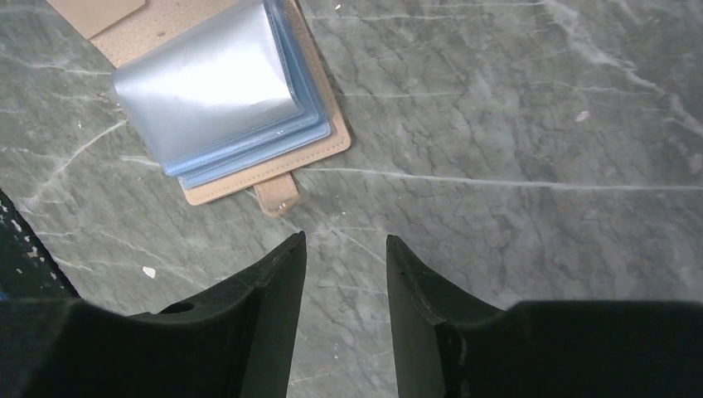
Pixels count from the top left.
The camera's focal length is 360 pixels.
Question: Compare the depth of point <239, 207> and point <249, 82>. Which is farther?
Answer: point <239, 207>

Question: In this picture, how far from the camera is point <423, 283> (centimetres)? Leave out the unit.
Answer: 9.1

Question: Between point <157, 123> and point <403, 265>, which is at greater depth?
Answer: point <157, 123>

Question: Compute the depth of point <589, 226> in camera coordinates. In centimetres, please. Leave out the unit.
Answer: 18.0

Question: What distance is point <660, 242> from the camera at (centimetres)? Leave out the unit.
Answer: 17.6

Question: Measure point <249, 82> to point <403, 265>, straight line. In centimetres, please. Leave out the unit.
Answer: 11.1

